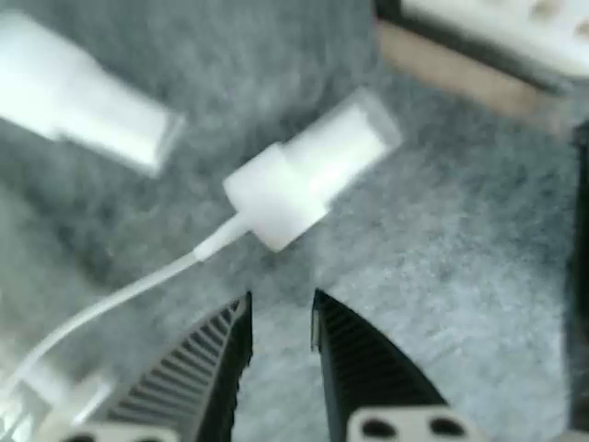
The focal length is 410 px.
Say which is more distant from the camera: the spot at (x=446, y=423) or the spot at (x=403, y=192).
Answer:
The spot at (x=403, y=192) is farther.
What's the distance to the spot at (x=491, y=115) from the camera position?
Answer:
About 118 mm from the camera.
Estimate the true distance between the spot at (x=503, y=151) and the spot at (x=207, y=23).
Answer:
It's about 91 mm.
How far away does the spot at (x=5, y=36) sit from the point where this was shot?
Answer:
Roughly 103 mm from the viewpoint.
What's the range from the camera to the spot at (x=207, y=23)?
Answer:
Approximately 110 mm.
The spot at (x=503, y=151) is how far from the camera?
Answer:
123 mm, roughly.
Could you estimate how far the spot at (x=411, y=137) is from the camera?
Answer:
Somewhere near 121 mm.
